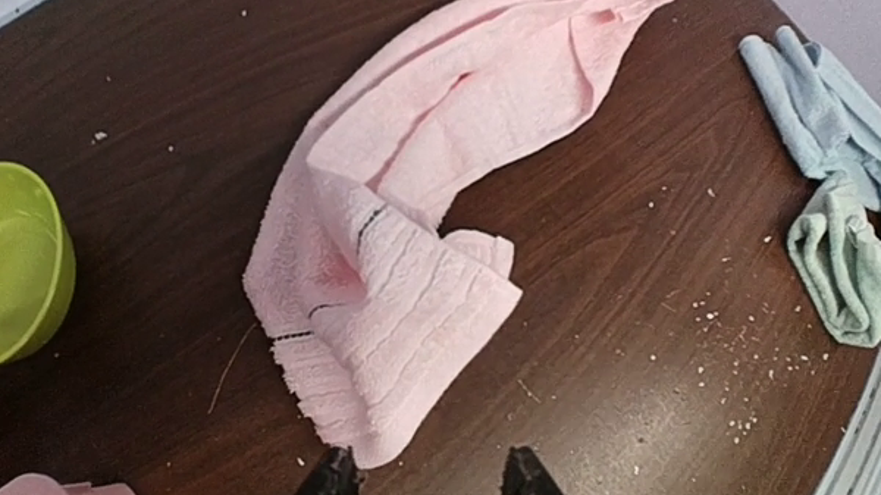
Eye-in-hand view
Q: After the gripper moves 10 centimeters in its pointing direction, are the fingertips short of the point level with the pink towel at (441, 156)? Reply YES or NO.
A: YES
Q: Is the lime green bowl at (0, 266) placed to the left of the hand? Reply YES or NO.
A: YES
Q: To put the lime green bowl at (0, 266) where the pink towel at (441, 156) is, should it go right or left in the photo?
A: right
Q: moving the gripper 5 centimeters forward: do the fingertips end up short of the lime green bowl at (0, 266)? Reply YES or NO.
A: YES
